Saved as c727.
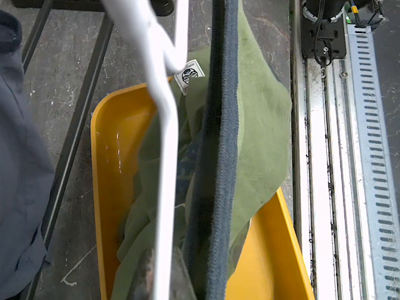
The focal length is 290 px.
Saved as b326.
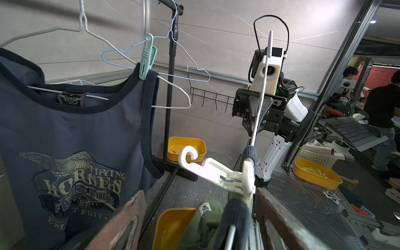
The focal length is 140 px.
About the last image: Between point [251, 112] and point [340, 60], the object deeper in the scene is point [340, 60].
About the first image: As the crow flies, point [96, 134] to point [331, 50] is 42.1 cm.
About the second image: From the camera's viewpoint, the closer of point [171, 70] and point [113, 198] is point [113, 198].
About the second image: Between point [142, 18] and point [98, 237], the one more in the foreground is point [98, 237].
